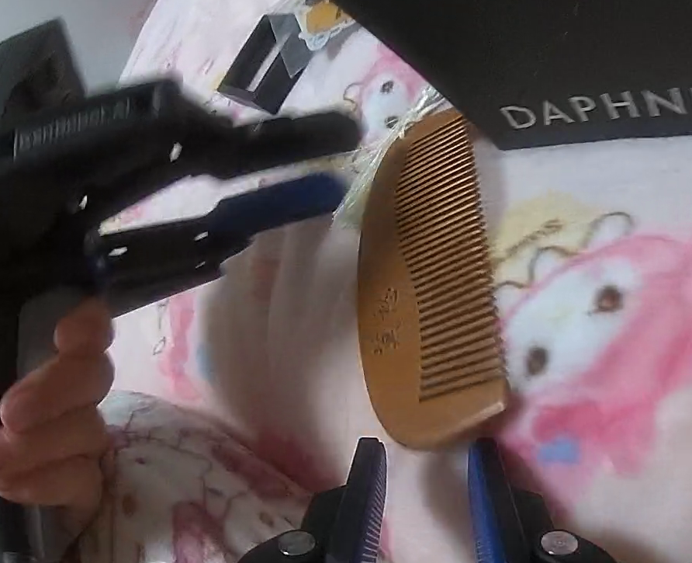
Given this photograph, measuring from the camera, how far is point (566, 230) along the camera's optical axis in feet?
0.390

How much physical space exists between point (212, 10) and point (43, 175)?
1.425ft

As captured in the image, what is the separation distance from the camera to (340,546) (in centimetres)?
7.9

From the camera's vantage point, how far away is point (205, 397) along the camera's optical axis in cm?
25.8

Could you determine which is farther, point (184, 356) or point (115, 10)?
point (115, 10)

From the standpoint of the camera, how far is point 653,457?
79 millimetres

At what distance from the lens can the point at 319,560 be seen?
0.076 m

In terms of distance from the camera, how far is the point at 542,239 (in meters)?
0.123

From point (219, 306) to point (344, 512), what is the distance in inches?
7.62

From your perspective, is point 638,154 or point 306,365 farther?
point 306,365

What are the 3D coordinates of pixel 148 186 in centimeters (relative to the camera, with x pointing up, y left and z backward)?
(3.5, 7.3, -16.4)

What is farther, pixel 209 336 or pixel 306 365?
pixel 209 336

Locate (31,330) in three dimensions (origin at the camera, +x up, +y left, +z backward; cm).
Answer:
(-1.5, 12.6, -15.9)

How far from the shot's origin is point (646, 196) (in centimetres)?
10.5

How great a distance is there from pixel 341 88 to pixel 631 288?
0.613 ft

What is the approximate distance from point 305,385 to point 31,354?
115 millimetres

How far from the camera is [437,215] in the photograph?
0.155 meters

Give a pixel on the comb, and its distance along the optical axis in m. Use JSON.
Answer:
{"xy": [432, 278], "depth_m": 0.147}
